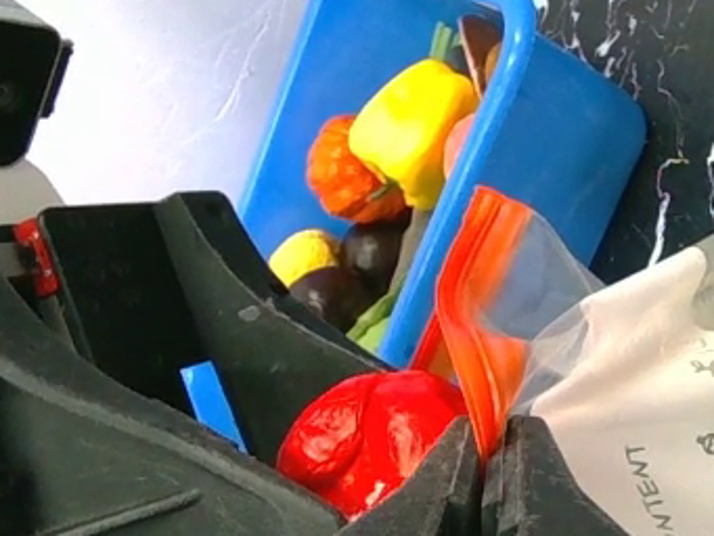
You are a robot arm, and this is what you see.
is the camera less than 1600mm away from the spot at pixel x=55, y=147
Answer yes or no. Yes
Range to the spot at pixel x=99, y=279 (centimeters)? 25.7cm
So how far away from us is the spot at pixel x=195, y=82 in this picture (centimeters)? 78.5cm
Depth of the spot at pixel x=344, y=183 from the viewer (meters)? 0.668m
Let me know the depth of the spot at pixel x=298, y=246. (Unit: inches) 28.1in
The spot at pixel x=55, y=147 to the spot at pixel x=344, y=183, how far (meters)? 0.231m
